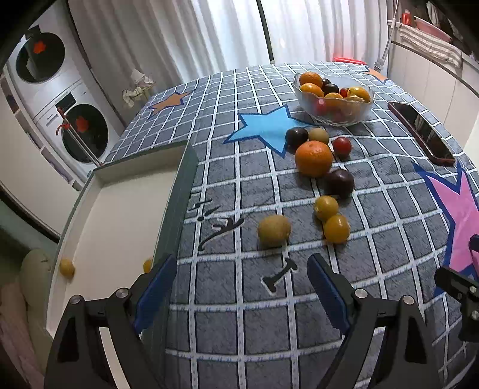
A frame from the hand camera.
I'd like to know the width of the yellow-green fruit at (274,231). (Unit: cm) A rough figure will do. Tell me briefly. Roughly 3 cm.
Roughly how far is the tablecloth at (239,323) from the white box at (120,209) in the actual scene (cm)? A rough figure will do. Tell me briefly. Roughly 21 cm in a straight line.
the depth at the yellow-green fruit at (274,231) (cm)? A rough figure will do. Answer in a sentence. The depth is 14 cm.
